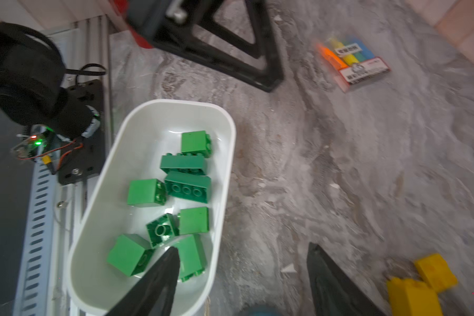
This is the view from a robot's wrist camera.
If someone wants to set a spoon beside the yellow lego at (434, 271) on the side opposite the gripper, which side, left or right, in the camera's view should they use?
right
To back away from the square green brick at (146, 192), should the gripper move toward the left or right side of the image?
right
Suppose the picture is drawn on a screen starting at its bottom row. Which shows up first, the yellow lego at (434, 271) or the square green brick at (146, 192)?
the yellow lego
To blur out the yellow lego at (434, 271) for privacy, which half of the image can stay sharp, right or left?
left
